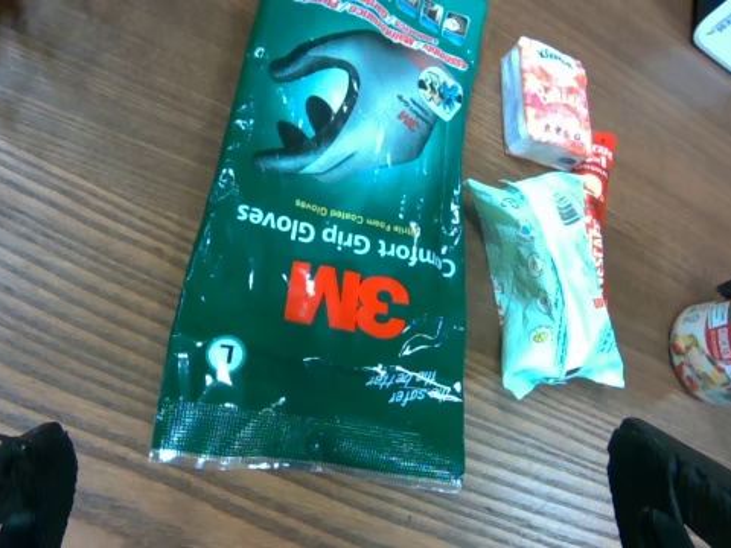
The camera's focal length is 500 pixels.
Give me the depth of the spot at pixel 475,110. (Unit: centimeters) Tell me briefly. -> Approximately 31.8 cm.
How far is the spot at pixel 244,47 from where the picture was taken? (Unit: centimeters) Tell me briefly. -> Depth: 26.0 cm.
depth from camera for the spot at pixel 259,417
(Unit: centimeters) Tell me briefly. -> Close to 20.5 cm.
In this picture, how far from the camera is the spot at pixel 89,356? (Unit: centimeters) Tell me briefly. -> Estimated at 19.5 cm.
